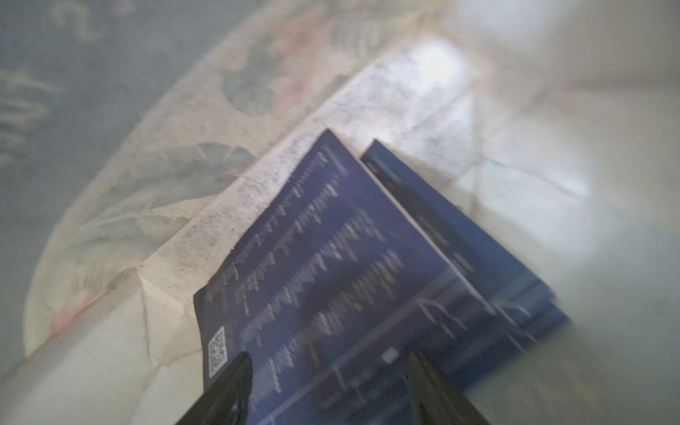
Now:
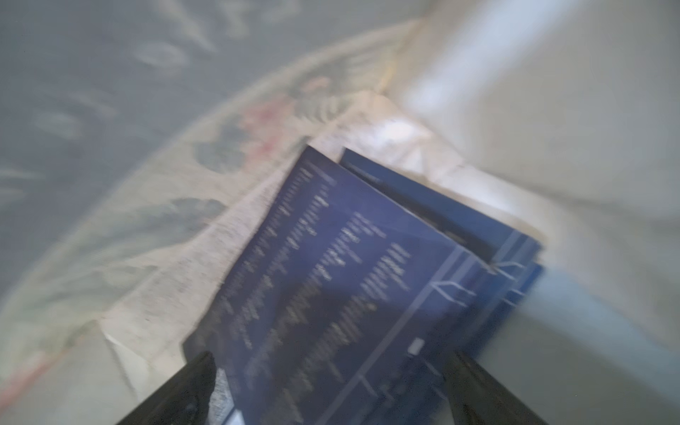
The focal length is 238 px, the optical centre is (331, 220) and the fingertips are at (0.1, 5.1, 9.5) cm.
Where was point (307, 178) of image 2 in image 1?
[322, 163]
